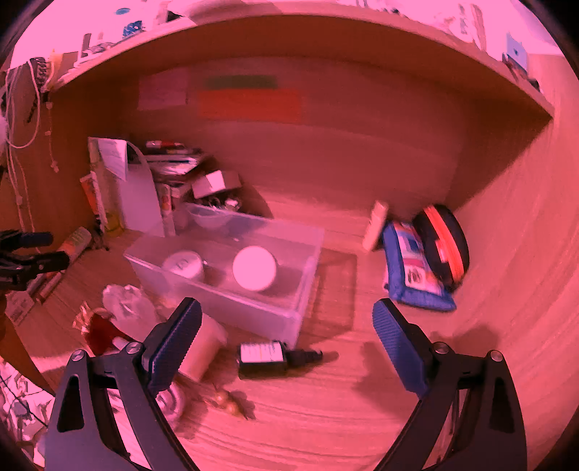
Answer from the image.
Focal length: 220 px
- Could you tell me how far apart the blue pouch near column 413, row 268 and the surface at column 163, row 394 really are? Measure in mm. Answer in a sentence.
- They're about 364 mm apart.
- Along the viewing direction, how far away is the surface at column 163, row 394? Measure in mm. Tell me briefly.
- Somewhere near 161 mm.
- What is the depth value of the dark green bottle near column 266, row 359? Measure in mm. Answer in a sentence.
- Its depth is about 206 mm.
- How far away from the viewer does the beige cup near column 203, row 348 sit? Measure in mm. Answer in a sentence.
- It's roughly 197 mm from the lens.
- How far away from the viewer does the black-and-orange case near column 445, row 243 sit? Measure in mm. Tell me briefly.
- Around 274 mm.
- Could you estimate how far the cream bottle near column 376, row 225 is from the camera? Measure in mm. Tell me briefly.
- About 388 mm from the camera.
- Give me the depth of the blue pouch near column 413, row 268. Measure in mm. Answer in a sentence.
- It's roughly 299 mm from the lens.
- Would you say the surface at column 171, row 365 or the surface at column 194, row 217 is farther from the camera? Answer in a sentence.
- I think the surface at column 194, row 217.
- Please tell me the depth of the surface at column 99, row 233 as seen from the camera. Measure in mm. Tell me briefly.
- Around 384 mm.
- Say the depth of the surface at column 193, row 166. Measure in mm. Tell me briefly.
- Close to 364 mm.
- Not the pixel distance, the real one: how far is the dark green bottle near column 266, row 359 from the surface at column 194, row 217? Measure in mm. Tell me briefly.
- Roughly 290 mm.
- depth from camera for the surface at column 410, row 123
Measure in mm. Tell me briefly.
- About 313 mm from the camera.
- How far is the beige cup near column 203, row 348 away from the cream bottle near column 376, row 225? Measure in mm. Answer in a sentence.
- That's roughly 344 mm.
